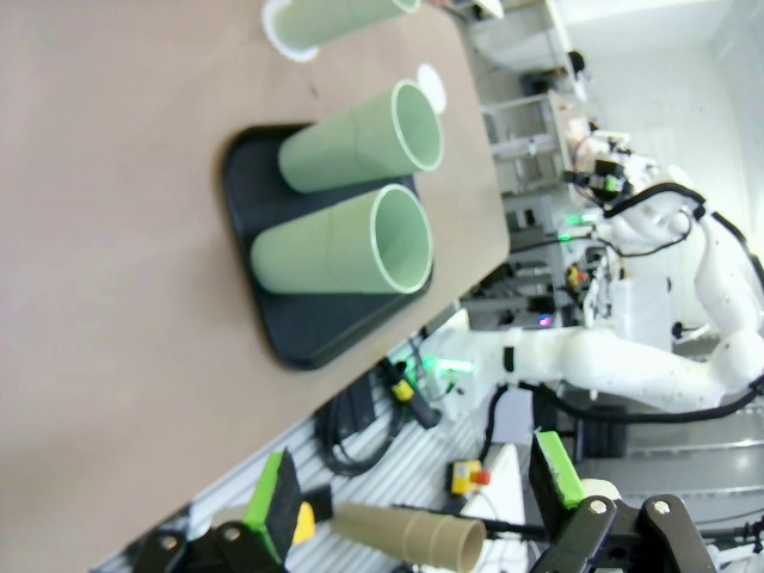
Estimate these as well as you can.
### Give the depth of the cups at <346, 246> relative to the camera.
I'd say 32.2 cm.

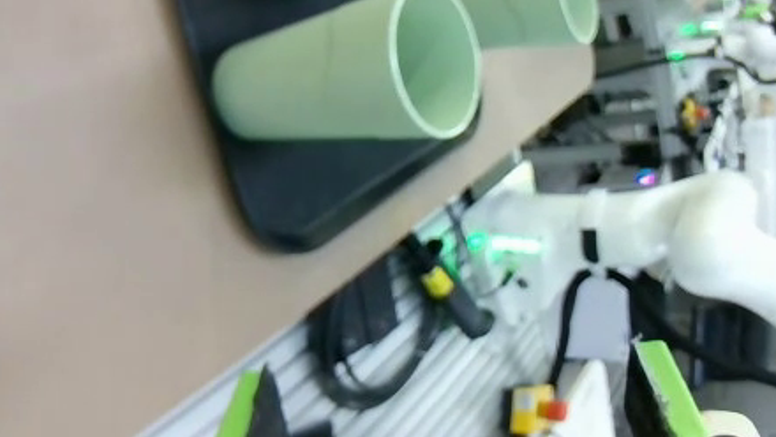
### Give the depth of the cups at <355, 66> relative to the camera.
I'd say 32.1 cm.

